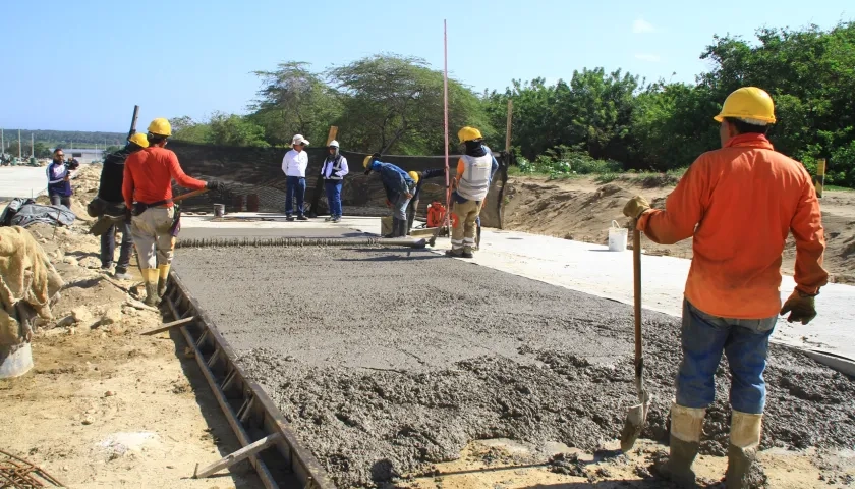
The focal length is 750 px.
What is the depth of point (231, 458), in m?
3.229
